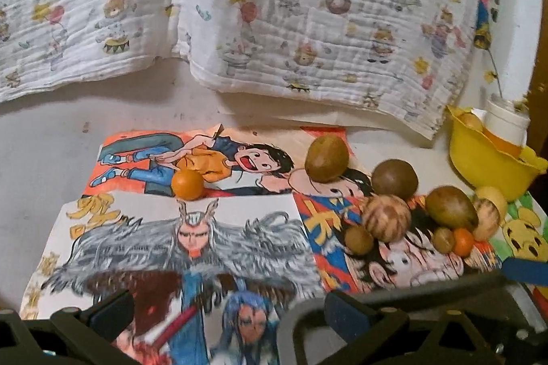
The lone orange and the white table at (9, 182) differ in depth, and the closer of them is the lone orange.
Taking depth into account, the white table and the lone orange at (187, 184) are 390 mm apart.
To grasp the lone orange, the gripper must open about 35 mm.
